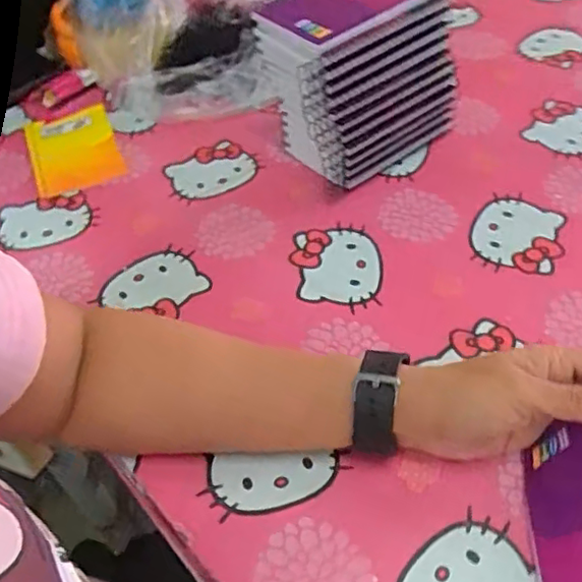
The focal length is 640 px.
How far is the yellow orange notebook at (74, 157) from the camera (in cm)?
61.4
